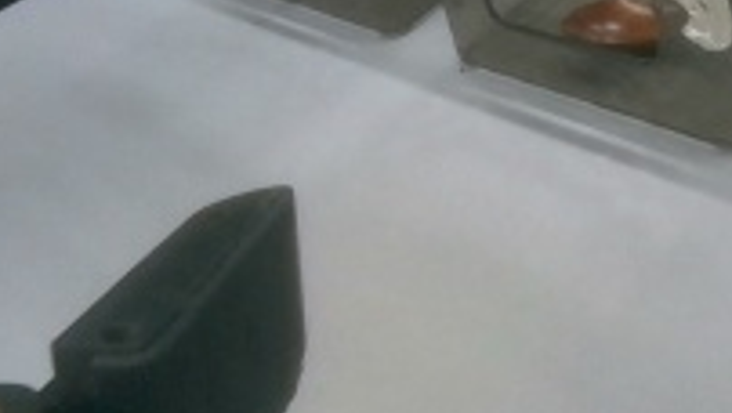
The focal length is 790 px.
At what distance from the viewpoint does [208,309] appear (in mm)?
75

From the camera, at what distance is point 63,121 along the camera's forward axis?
43.5 cm

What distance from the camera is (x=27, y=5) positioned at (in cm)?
55.4

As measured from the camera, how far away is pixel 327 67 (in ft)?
1.316

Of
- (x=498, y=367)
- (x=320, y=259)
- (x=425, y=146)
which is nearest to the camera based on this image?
(x=498, y=367)

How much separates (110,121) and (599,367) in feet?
0.940

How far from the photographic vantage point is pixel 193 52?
44.9 centimetres

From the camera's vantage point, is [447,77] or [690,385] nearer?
[690,385]

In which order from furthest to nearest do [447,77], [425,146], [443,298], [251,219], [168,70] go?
[168,70] → [447,77] → [425,146] → [443,298] → [251,219]

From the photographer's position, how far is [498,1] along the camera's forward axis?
1.053 feet

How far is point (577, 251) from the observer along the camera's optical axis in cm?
26.9

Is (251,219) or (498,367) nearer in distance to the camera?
(251,219)

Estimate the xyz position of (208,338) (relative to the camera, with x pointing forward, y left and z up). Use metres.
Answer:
(0.075, 0.014, -0.012)

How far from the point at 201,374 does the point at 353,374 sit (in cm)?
19.5

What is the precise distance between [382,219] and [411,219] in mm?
12

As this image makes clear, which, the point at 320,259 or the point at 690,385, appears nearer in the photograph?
the point at 690,385

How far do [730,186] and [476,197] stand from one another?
0.311 feet

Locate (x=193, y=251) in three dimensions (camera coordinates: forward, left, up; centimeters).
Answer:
(8.2, 1.6, -0.4)

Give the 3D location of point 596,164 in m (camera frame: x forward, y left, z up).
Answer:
(0.295, -0.089, 0.016)

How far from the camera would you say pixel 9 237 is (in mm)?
377

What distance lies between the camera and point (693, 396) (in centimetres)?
21.8

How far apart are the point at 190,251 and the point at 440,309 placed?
7.72 inches

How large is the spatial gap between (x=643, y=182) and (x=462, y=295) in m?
0.080
